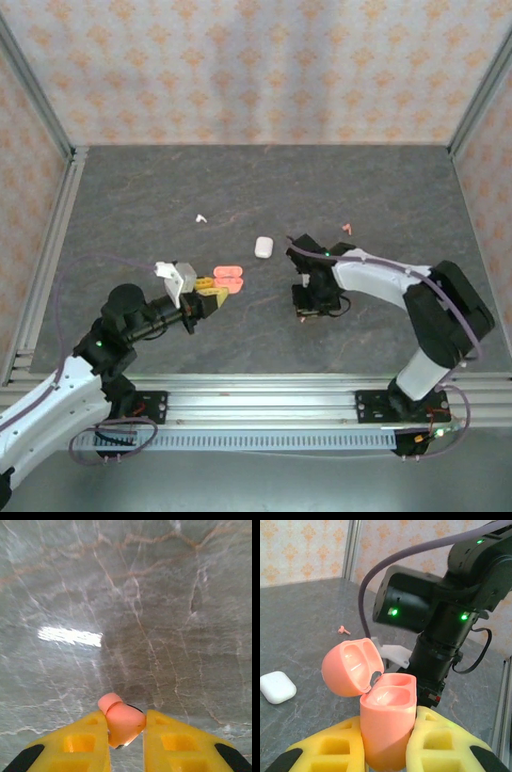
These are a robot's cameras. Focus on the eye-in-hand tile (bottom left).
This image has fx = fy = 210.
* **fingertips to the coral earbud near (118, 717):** 1 centimeter
